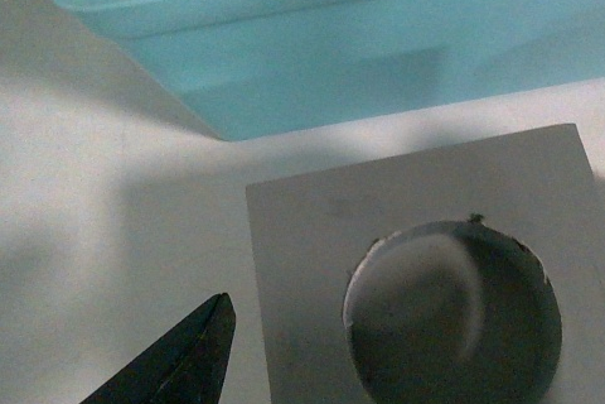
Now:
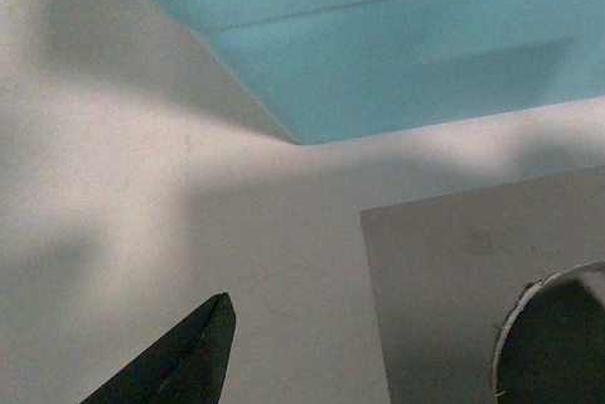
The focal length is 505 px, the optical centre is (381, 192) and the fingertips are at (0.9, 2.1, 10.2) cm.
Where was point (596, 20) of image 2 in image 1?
[465, 31]
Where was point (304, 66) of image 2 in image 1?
[214, 70]
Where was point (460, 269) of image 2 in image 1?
[323, 230]
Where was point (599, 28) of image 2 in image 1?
[469, 37]
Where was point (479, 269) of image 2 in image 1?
[338, 229]
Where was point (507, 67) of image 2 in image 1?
[395, 71]
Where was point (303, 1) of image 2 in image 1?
[202, 16]
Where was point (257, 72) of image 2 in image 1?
[174, 76]
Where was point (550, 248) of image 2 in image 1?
[394, 211]
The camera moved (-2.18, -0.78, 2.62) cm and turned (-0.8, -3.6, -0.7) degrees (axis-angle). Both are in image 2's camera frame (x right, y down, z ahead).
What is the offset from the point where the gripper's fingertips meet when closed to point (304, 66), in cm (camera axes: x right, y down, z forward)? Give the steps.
In image 1: (214, 70)
Lens distortion: small
Without the rotation = (214, 70) rotated by (0.8, 3.6, 0.7) degrees = (250, 63)
Disparity in x = 250 − 304 = -54 px
Pixels from centre = 250 − 381 = -131 px
Depth = (focal length × move right − pixels from centre × move ahead) ÷ disparity = (505 × (-2.18) − (-131) × 2.62) ÷ (-54) = (-1100.9 − (-343.22)) ÷ (-54) = -757.68 ÷ (-54) = 14.0 cm
Right of the camera = (x − centre x) × depth ÷ focal length = (304 − 381) × 14.0 ÷ 505 = -2.1 cm
Down from the camera = (y − centre y) × depth ÷ focal length = (66 − 192) × 14.0 ÷ 505 = -3.5 cm
From the fingertips = (right, down, depth) − fingertips = (-2.1, -3.5, 14.0) − (0.9, 2.1, 10.2) = (-3.0, -5.6, 3.8) cm
Would the fingertips close on that exact spot? no
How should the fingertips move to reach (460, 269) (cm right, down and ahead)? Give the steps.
In image 1: (323, 230)
Lens distortion: small
Without the rotation = (323, 230) rotated by (0.8, 3.6, 0.7) degrees = (355, 222)
Disparity in x = 355 − 460 = -105 px
Pixels from centre = 355 − 381 = -26 px
Depth = (focal length × move right − pixels from centre × move ahead) ÷ disparity = (505 × (-2.18) − (-26) × 2.62) ÷ (-105) = (-1100.9 − (-68.12)) ÷ (-105) = -1032.78 ÷ (-105) = 9.8 cm
Right of the camera = (x − centre x) × depth ÷ focal length = (460 − 381) × 9.8 ÷ 505 = 1.5 cm
Down from the camera = (y − centre y) × depth ÷ focal length = (269 − 192) × 9.8 ÷ 505 = 1.5 cm
From the fingertips = (right, down, depth) − fingertips = (1.5, 1.5, 9.8) − (0.9, 2.1, 10.2) = (0.6, -0.6, -0.4) cm
Would the fingertips close on that exact spot? yes
